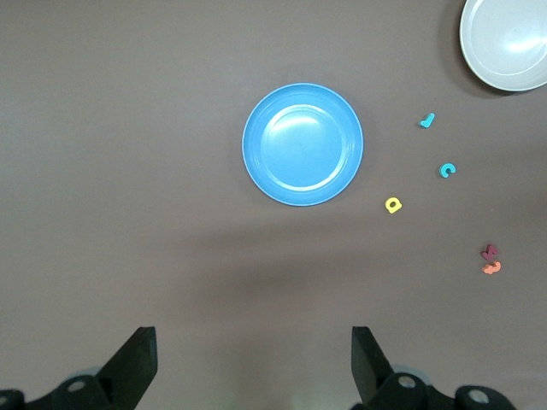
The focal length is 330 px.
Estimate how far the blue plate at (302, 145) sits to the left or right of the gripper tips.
It's 5.4 cm to the right.

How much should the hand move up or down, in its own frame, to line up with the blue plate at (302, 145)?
Shift 13.3 cm up.

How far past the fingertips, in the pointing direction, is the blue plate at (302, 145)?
About 40.3 cm along the axis.

